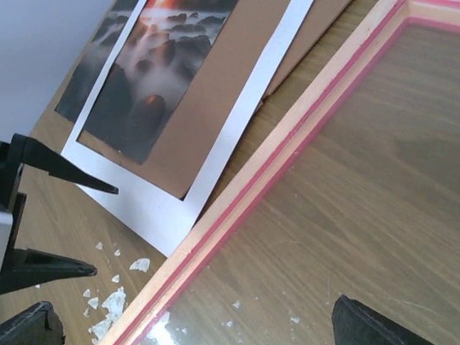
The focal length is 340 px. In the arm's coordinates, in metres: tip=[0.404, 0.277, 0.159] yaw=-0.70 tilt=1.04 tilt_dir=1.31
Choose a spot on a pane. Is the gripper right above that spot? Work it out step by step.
Pane: pixel (298, 319)
Where the gripper would land: (338, 340)
Error right in the picture ≈ -0.023 m
Error up in the picture ≈ 0.013 m
Picture right, in the arm's axes = (cos(yaw), sin(yaw)) = (cos(-0.70), sin(-0.70)) = (0.765, -0.644)
Picture up, in the arm's axes = (-sin(yaw), cos(yaw)) = (0.644, 0.765)
Move = error right × picture right + error up × picture up = -0.023 × (0.765, -0.644) + 0.013 × (0.644, 0.765) = (-0.009, 0.025) m
New position = tip + move = (0.404, 0.277) + (-0.009, 0.025) = (0.395, 0.302) m
Length of the move = √((-0.009)² + 0.025²) = 0.027 m
Lined up (within 0.02 m)? 0.027 ≥ 0.02, so no
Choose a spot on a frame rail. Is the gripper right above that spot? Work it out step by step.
Frame rail: pixel (247, 195)
Where the gripper would land: (338, 340)
Error right in the picture ≈ -0.047 m
Error up in the picture ≈ 0.107 m
Picture right, in the arm's axes = (cos(yaw), sin(yaw)) = (cos(-0.70), sin(-0.70)) = (0.765, -0.644)
Picture up, in the arm's axes = (-sin(yaw), cos(yaw)) = (0.644, 0.765)
Move = error right × picture right + error up × picture up = -0.047 × (0.765, -0.644) + 0.107 × (0.644, 0.765) = (0.033, 0.112) m
New position = tip + move = (0.404, 0.277) + (0.033, 0.112) = (0.437, 0.389) m
Length of the move = √(0.033² + 0.112²) = 0.117 m
Lined up (within 0.02 m)? 0.117 ≥ 0.02, so no
